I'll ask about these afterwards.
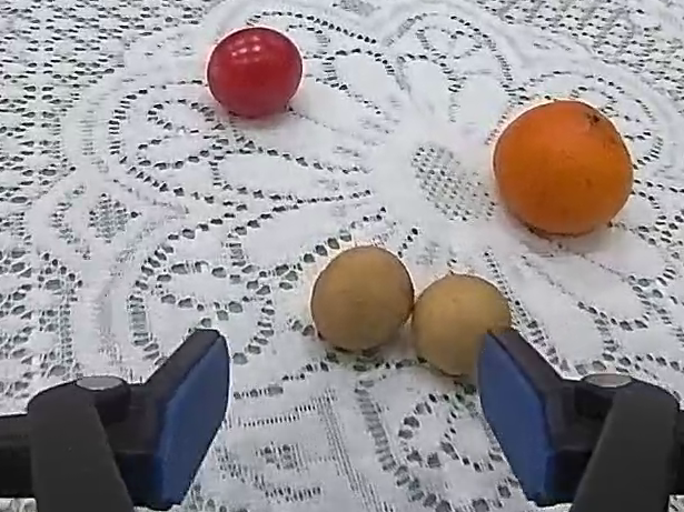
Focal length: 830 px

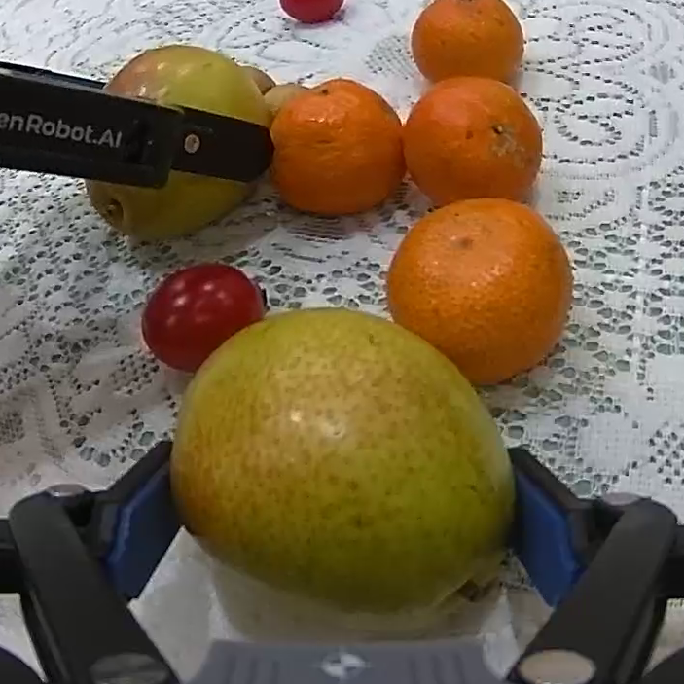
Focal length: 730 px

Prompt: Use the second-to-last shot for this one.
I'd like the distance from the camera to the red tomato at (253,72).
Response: around 10.6 inches

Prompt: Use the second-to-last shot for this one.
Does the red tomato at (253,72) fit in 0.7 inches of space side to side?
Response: no

